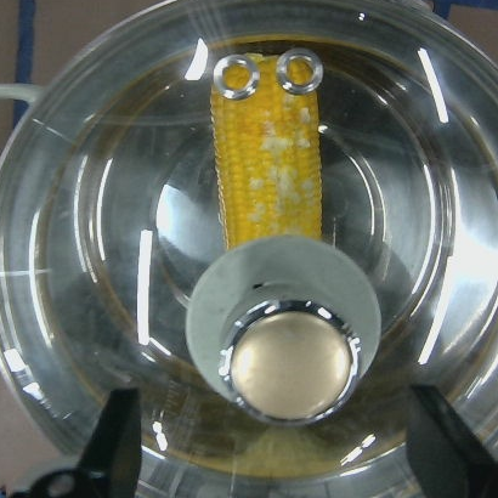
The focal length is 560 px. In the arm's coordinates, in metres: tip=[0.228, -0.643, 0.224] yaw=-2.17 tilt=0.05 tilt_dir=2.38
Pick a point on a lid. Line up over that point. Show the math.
Lid: at (419, 169)
Where the gripper would land: (267, 377)
Offset right in the picture ≈ 0.086 m
Offset up in the picture ≈ 0.054 m
Picture right, in the arm's axes = (cos(yaw), sin(yaw)) = (cos(-2.17), sin(-2.17)) = (-0.564, -0.826)
Picture up, in the arm's axes = (-sin(yaw), cos(yaw)) = (0.826, -0.564)
Move = offset right × picture right + offset up × picture up = 0.086 × (-0.564, -0.826) + 0.054 × (0.826, -0.564) = (-0.004, -0.101) m
New position = tip + move = (0.228, -0.643) + (-0.004, -0.101) = (0.224, -0.744) m
Distance to move = √((-0.004)² + (-0.101)²) = 0.101 m
Lined up already (within 0.02 m)? 0.101 ≥ 0.02, so no
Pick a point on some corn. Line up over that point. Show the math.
Corn: at (266, 133)
Where the gripper would land: (267, 377)
Offset right in the picture ≈ 0.006 m
Offset up in the picture ≈ 0.075 m
Picture right, in the arm's axes = (cos(yaw), sin(yaw)) = (cos(-2.17), sin(-2.17)) = (-0.564, -0.826)
Picture up, in the arm's axes = (-sin(yaw), cos(yaw)) = (0.826, -0.564)
Move = offset right × picture right + offset up × picture up = 0.006 × (-0.564, -0.826) + 0.075 × (0.826, -0.564) = (0.059, -0.047) m
New position = tip + move = (0.228, -0.643) + (0.059, -0.047) = (0.287, -0.690) m
Distance to move = √(0.059² + (-0.047)²) = 0.075 m
Lined up already (within 0.02 m)? 0.075 ≥ 0.02, so no
